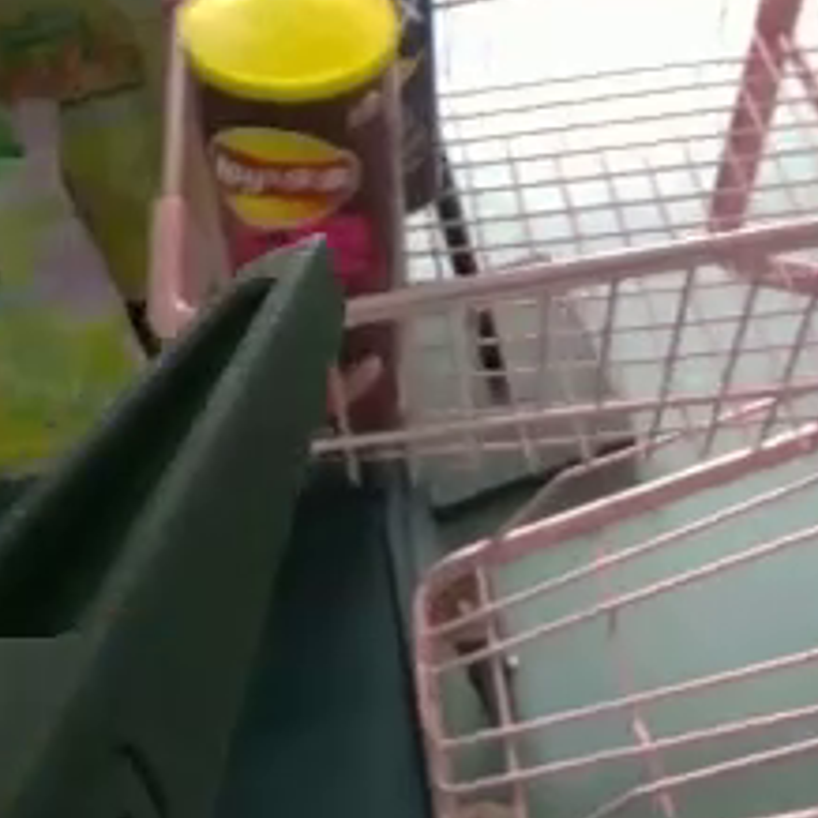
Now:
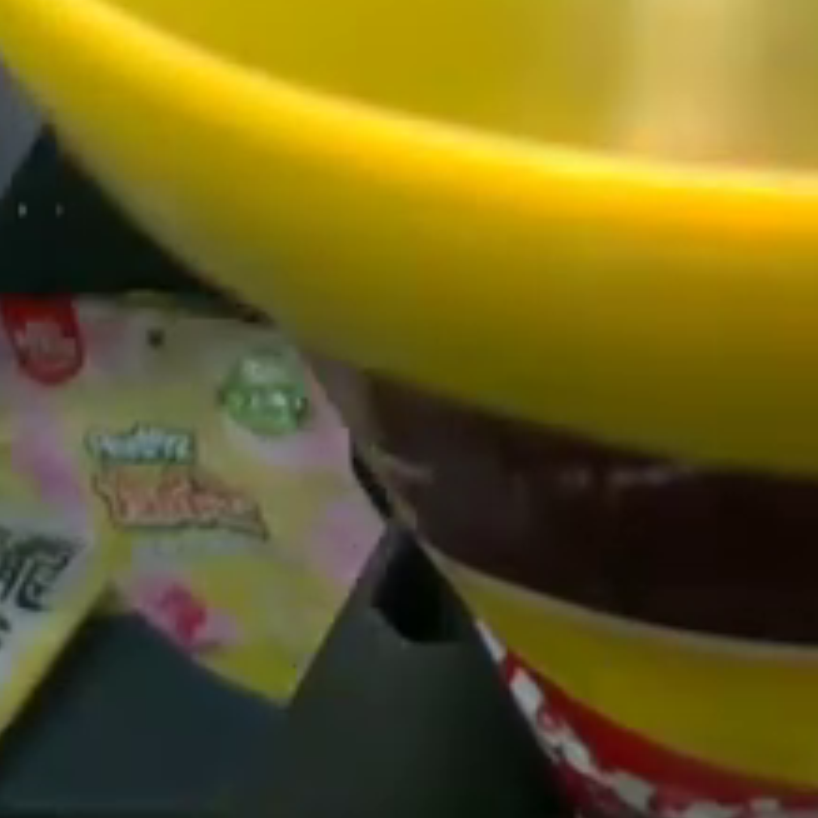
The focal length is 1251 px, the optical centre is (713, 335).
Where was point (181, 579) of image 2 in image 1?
out of view
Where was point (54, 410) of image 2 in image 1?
out of view
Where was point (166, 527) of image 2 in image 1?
out of view
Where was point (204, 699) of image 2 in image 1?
out of view
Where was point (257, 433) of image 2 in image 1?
out of view
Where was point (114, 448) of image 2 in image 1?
out of view
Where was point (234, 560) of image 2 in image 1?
out of view
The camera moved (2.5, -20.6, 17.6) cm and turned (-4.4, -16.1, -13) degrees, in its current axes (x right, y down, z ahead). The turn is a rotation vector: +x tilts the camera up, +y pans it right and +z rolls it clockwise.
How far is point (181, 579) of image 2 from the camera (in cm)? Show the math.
In image 1: out of view, so can't triangulate
Estimated depth ~ 51.1 cm
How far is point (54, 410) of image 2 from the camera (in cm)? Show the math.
In image 1: out of view, so can't triangulate
Estimated depth ~ 47.9 cm
